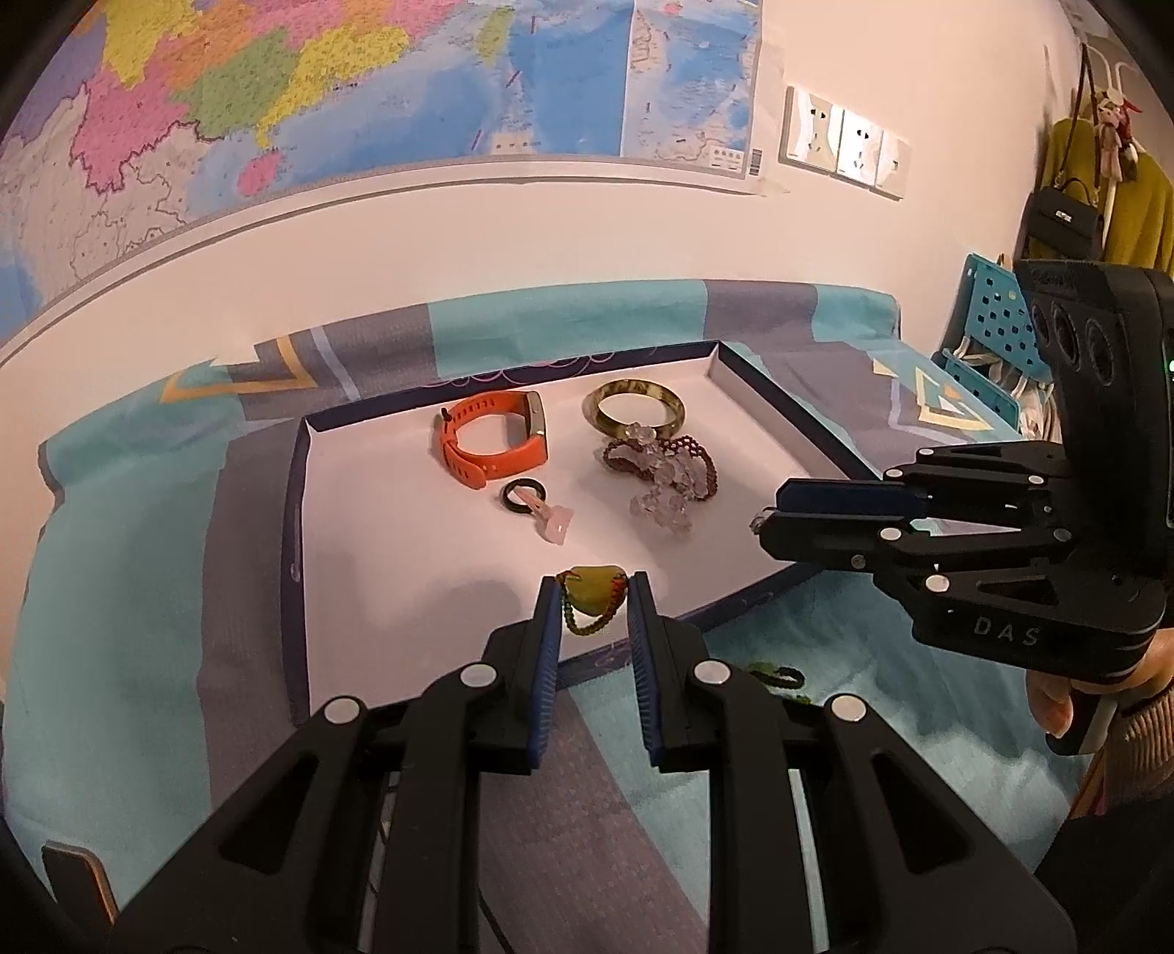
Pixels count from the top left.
Edge to edge, how wide is the orange watch near <475, 472>? 5.9 centimetres
From where this photo was taken, how far away is the yellow pendant near <588, 588>? 12.4 centimetres
How long would a straight line from the yellow pendant near <588, 588> to the orange watch near <475, 472> be? 12.2 centimetres
What is the distance between the camera and the orange watch near <475, 472>? 22.6 centimetres
